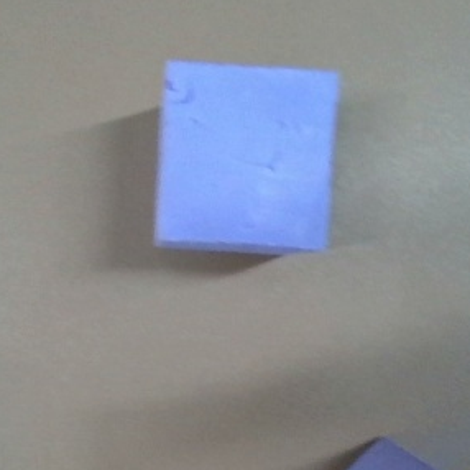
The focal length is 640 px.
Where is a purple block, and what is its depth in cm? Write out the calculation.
Pixel: (245, 132)
Edges: (160, 153), (331, 165)
Apparent span = √((331 - 160)² + (165 - 153)²) = 171 px
True span ≈ 6.0 cm
Distance from the camera = focal length × true span / apparent span = 640 × 6.0 / 171 = 22.5 cm
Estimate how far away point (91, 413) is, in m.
0.285
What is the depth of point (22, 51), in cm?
27.2
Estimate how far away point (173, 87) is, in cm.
21.9
